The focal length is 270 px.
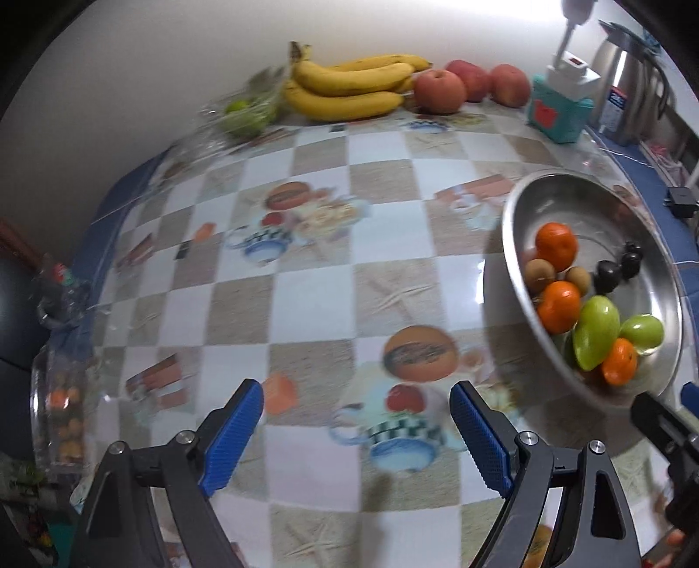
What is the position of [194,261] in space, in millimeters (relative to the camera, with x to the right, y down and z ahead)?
(-171, -50, 248)

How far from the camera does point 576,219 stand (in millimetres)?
194

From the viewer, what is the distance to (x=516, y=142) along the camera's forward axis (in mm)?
246

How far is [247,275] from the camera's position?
0.23 metres

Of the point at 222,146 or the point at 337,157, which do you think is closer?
the point at 337,157

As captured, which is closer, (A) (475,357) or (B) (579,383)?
(B) (579,383)

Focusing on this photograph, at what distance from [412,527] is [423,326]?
0.14 metres

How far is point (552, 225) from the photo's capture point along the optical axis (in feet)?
0.53

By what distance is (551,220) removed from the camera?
7.79 inches

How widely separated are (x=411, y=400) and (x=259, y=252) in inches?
7.14

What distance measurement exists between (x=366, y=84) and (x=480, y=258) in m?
0.27

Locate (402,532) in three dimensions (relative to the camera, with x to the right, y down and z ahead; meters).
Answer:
(0.032, 0.150, 0.130)

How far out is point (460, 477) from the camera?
0.460 ft

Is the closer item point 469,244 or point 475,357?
point 475,357

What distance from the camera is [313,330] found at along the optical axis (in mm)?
197

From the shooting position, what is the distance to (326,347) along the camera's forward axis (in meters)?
0.19

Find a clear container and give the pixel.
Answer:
(57,415)

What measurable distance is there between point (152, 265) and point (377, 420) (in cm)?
31.0
